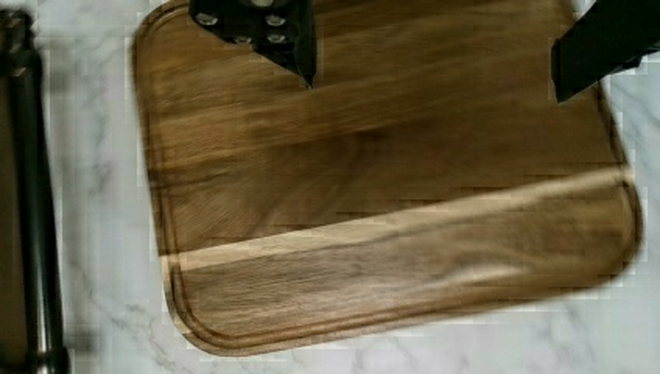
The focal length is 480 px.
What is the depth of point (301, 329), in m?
0.377
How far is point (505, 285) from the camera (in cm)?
38.0
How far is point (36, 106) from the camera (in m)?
0.344
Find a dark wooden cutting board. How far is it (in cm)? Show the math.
Position in the image: (389, 187)
Opposite edges: (148, 178), (632, 178)
Span in pixels = 632 - 148 = 484 px
Physical span: about 39.7 cm
Distance from the camera = focal length * physical span / span in pixels = 480 * 39.7 / 484 = 39.4 cm
